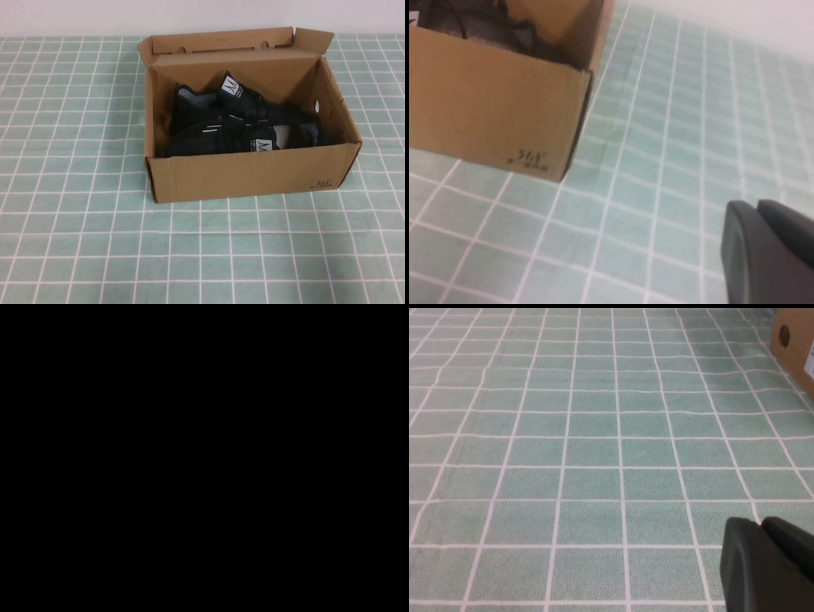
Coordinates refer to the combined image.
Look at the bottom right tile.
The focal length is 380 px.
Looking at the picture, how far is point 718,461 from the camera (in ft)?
1.04

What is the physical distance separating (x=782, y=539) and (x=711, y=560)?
0.507 feet

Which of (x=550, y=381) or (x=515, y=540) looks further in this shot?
(x=550, y=381)

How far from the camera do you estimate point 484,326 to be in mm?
512

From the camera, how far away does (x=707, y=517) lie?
27.2 centimetres

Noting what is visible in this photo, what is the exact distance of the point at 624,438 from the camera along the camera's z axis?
0.34 meters

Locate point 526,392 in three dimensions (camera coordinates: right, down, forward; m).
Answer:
(-0.085, -0.076, 0.394)

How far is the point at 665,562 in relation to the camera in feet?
0.80

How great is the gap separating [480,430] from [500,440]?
0.03 meters

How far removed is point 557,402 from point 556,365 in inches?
3.01

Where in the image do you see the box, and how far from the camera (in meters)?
(792, 343), 0.418 meters

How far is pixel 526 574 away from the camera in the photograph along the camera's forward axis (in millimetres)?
238

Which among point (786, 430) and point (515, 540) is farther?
point (786, 430)

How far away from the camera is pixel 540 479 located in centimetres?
30.0

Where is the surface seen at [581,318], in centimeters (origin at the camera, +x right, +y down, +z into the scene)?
(-3.8, -20.7, 53.9)

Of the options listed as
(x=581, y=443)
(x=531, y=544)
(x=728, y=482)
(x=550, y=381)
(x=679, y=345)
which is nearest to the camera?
(x=531, y=544)

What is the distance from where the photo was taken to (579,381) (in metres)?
0.41

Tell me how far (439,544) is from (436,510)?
3.1cm
